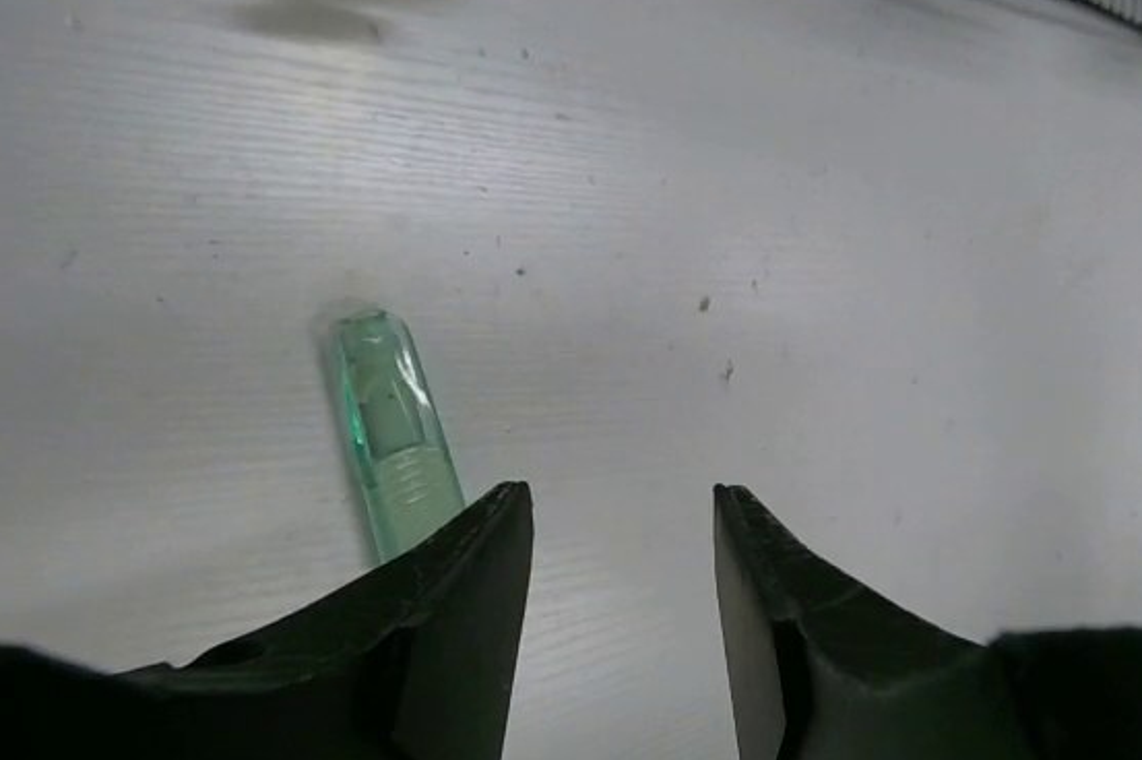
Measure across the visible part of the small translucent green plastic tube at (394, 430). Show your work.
Actual size ~ 2.4 cm
Endpoints: (347, 443), (439, 419)
Size in the image = sqrt((439 - 347)**2 + (443 - 419)**2) = 95 px
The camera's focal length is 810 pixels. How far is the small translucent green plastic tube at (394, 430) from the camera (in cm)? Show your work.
Depth = focal length * actual size / size in the image = 810 * 2.4 / 95 = 20.5 cm
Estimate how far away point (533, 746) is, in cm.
25.7
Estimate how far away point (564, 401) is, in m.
0.25
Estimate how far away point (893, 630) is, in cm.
7.8
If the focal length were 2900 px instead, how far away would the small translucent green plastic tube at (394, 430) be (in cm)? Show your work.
Depth = focal length * actual size / size in the image = 2900 * 2.4 / 95 = 73.3 cm
